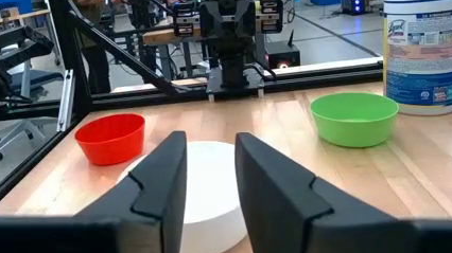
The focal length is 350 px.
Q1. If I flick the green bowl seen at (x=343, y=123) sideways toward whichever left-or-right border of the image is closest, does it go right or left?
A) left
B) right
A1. B

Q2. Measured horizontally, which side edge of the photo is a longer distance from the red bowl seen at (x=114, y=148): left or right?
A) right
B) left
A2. A

